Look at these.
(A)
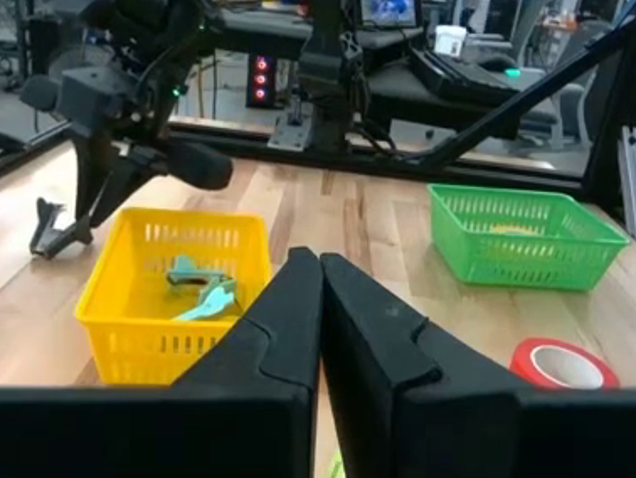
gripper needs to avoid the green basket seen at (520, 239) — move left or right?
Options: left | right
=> left
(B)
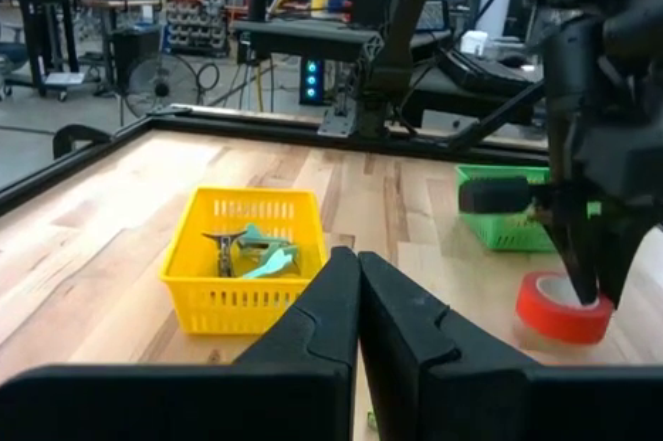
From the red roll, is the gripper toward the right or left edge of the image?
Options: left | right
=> left
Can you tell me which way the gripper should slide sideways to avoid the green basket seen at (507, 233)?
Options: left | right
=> left
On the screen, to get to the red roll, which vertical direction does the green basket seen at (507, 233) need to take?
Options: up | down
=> down
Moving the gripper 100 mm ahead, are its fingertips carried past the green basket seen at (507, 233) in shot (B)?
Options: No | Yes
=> No
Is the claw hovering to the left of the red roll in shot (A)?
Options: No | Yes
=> Yes
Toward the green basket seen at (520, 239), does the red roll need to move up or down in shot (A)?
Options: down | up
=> up
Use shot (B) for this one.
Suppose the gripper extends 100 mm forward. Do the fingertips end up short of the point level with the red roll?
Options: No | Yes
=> Yes
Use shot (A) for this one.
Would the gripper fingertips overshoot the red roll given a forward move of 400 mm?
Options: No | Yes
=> Yes
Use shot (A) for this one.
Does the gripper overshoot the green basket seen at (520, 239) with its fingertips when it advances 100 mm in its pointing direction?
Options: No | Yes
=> No
